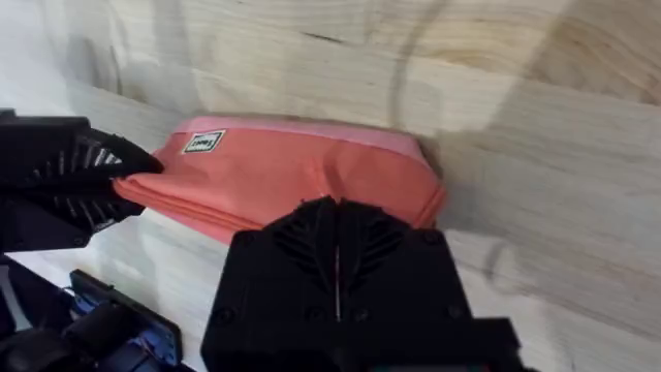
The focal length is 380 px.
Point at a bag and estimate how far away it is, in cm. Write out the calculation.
Pixel: (280, 176)
Endpoints: (115, 179), (441, 179)
Size in the image = 441 - 115 = 326 px
Real size: about 22.1 cm
Depth = focal length * real size / size in the image = 380 * 22.1 / 326 = 25.8 cm
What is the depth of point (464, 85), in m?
0.227
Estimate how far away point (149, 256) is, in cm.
45.1
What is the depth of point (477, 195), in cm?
24.9
